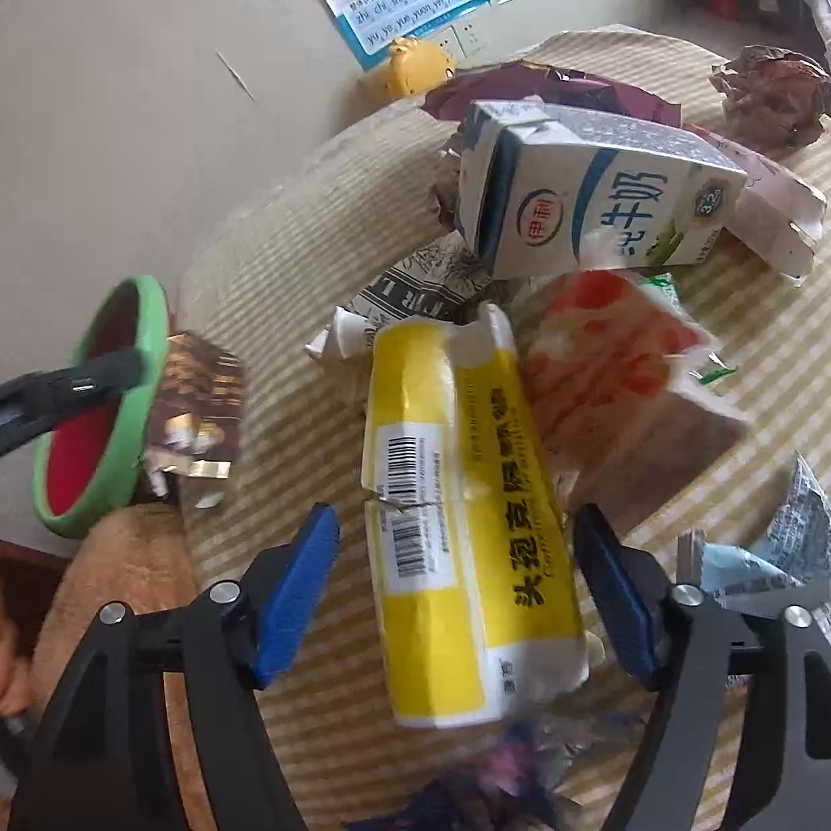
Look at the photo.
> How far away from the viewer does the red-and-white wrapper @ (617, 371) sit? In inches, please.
approximately 4.0 inches
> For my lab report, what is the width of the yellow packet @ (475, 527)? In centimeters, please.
approximately 5.0 centimeters
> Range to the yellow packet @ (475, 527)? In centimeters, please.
approximately 10.0 centimeters
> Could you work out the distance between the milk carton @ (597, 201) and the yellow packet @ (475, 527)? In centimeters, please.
approximately 10.0 centimeters
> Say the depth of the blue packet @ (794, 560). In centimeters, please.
approximately 8.8 centimeters
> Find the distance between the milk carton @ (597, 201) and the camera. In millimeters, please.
approximately 111 millimeters
